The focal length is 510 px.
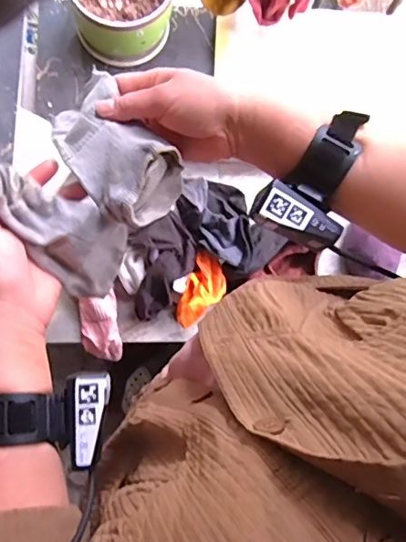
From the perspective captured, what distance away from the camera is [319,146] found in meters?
0.39

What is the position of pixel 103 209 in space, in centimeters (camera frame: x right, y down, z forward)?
(-8.2, -5.0, 41.4)

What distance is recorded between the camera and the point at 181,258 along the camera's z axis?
0.65 meters

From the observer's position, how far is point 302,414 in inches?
10.06

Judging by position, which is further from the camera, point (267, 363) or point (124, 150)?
point (124, 150)

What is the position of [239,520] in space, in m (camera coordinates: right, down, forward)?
(0.015, 0.103, 0.209)

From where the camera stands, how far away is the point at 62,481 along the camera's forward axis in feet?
1.19

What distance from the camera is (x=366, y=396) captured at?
0.762 feet

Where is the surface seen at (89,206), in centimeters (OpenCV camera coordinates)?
(-9.3, -5.2, 41.3)

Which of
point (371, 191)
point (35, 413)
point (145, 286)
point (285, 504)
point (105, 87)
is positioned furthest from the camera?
point (145, 286)

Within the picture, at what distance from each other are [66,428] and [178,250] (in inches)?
12.49

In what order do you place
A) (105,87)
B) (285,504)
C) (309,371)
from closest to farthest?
(285,504), (309,371), (105,87)

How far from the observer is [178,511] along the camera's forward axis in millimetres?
237

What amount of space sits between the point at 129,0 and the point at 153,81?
0.25m

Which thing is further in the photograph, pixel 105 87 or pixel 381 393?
pixel 105 87

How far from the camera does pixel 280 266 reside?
683mm

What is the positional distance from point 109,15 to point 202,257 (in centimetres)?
30.9

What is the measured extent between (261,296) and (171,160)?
5.59 inches

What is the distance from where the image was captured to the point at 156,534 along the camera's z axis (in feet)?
0.77

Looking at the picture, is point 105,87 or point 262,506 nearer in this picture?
point 262,506

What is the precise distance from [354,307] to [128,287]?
36.7cm

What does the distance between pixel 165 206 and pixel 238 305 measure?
113 millimetres

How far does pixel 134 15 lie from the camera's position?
0.60 m
